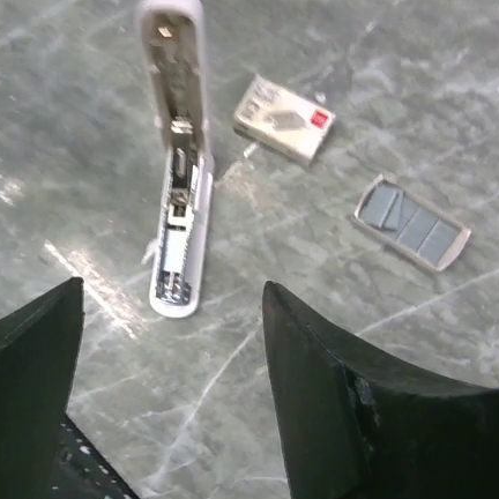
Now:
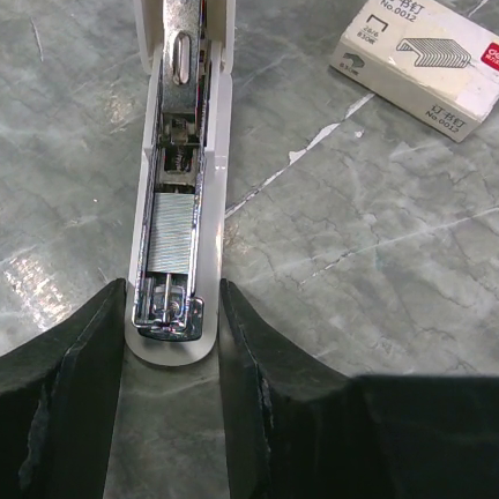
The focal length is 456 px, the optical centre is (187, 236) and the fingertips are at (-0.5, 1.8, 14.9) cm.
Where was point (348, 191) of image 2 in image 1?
[247, 201]
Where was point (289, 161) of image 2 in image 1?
[214, 187]
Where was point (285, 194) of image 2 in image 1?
[213, 207]
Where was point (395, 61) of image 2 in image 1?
[264, 129]
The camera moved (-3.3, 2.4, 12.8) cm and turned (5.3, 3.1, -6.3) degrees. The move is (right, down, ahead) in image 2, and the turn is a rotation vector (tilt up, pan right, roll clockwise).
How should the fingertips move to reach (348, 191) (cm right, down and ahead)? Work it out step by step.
Same point in image 1: (247, 201)
Lens distortion: small
Corrected for the turn = (247, 201) rotated by (-5.3, -3.1, 6.3) degrees = (223, 249)
Parallax in x = 223 - 348 = -125 px
Pixels from centre = 223 - 187 = 36 px
Depth = (focal length * move right - pixels from centre * move ahead) / parallax = (456 * (-3.3) - 36 * 12.8) / (-125) = (-1504.8 - 460.8) / (-125) = -1965.6 / (-125) = 15.7 cm
Right of the camera = (x - centre x) * depth / focal length = (348 - 187) * 15.7 / 456 = 5.5 cm
Down from the camera = (y - centre y) * depth / focal length = (191 - 236) * 15.7 / 456 = -1.5 cm
From the fingertips = (right, down, depth) - fingertips = (5.5, -1.5, 15.7) - (-0.5, 1.8, 14.9) = (6.0, -3.3, 0.8) cm
If I closed now, would that point be between the fingertips? no
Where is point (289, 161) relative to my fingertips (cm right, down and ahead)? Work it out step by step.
Same point in image 1: (214, 187)
Lens distortion: small
Corrected for the turn = (214, 187) rotated by (-5.3, -3.1, 6.3) degrees = (192, 231)
Parallax in x = 192 - 289 = -97 px
Pixels from centre = 192 - 187 = 5 px
Depth = (focal length * move right - pixels from centre * move ahead) / parallax = (456 * (-3.3) - 5 * 12.8) / (-97) = (-1504.8 - 64) / (-97) = -1568.8 / (-97) = 16.2 cm
Right of the camera = (x - centre x) * depth / focal length = (289 - 187) * 16.2 / 456 = 3.6 cm
Down from the camera = (y - centre y) * depth / focal length = (161 - 236) * 16.2 / 456 = -2.7 cm
From the fingertips = (right, down, depth) - fingertips = (3.6, -2.7, 16.2) - (-0.5, 1.8, 14.9) = (4.1, -4.5, 1.3) cm
If I closed now, would that point be between the fingertips? no
